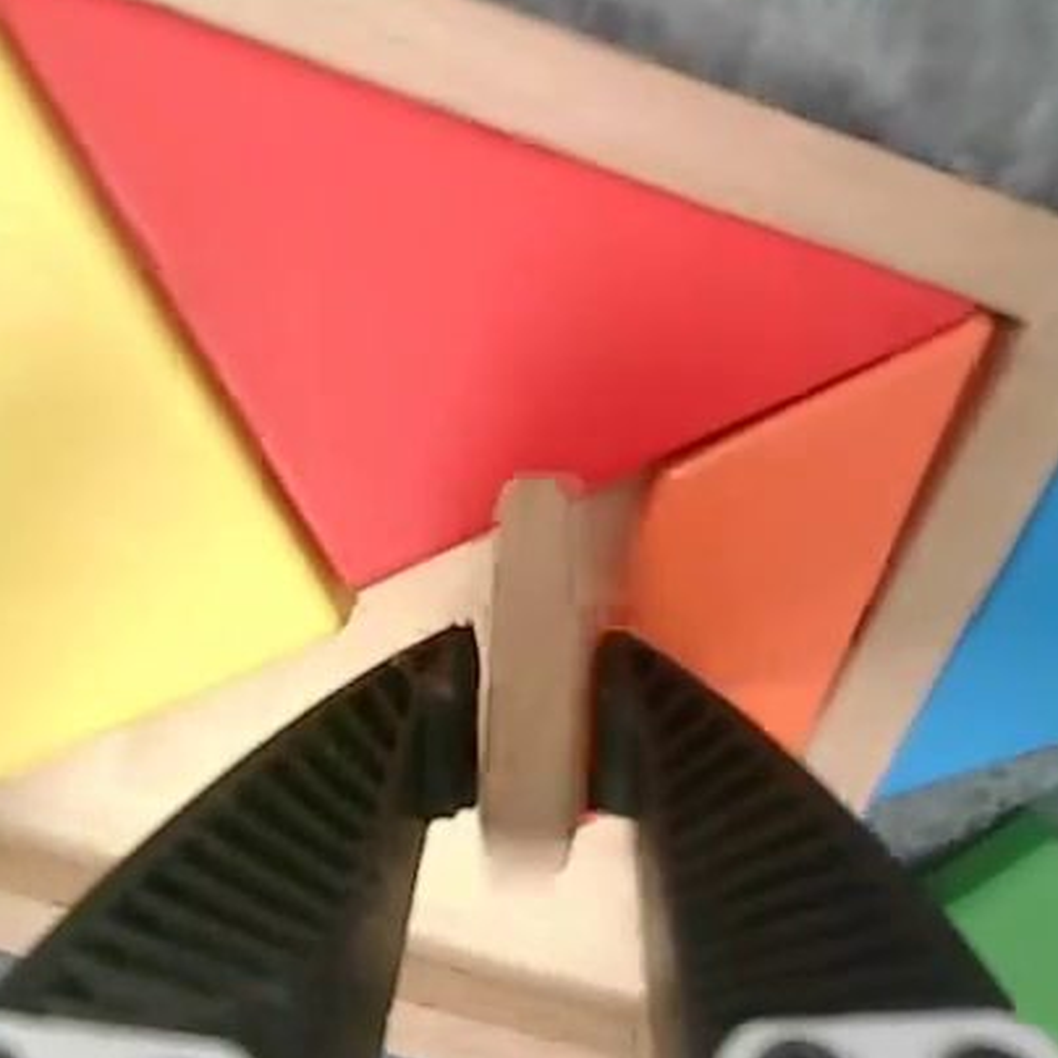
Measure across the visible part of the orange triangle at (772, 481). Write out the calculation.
Real size ≈ 2.3 cm
Edges: (699, 447), (900, 542)
Size in the image = √((900 − 699)² + (542 − 447)²) = 222 px
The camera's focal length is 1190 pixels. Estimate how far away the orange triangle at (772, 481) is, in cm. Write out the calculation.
Distance = focal length × real size ÷ size in the image = 1190 × 2.3 ÷ 222 = 12.3 cm
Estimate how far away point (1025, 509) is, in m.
0.121
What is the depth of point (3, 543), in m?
0.127
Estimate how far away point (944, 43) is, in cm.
11.3
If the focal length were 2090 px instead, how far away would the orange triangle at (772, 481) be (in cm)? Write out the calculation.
Distance = focal length × real size ÷ size in the image = 2090 × 2.3 ÷ 222 = 21.7 cm
